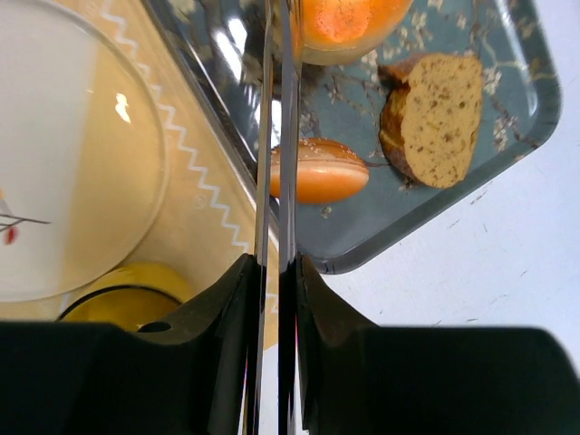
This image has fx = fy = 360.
**please estimate depth for the spot at pixel (238, 268)
No need to be exact.**
5 inches

**How far away from the viewer does the spot at pixel (446, 83) sit? No need to be exact.**
12 inches

**How much distance separates the camera from the spot at pixel (410, 169)? No need to be exact.**
12 inches

**what depth is the spot at pixel (502, 98) at
No need to be exact.**
13 inches

**Tell me the distance between the camera and the spot at pixel (433, 275). No need to be exact.**
14 inches

**What's the straight distance from the spot at pixel (410, 169) over to the spot at pixel (559, 71)? No need to be exact.**
9 inches

